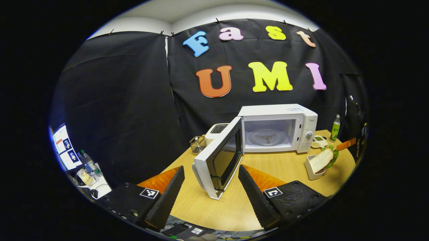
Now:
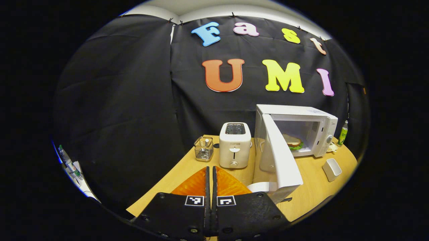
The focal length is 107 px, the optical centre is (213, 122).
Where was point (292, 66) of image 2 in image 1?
[278, 65]
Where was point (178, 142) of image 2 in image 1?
[183, 141]
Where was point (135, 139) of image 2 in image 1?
[147, 141]
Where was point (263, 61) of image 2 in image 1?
[249, 64]
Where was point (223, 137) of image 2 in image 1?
[208, 135]
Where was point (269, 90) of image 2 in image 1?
[256, 91]
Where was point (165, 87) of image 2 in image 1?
[167, 97]
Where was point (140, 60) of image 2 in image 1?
[143, 76]
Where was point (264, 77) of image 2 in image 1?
[251, 79]
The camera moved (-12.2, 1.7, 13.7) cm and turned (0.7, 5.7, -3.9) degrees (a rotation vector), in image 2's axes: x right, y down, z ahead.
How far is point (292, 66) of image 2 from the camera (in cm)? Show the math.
Same point in image 1: (278, 65)
Lens distortion: too large to triangulate
Depth by eye ~ 58.0 cm
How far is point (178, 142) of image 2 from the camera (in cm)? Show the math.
Same point in image 1: (183, 141)
Lens distortion: too large to triangulate
Depth by eye ~ 83.6 cm
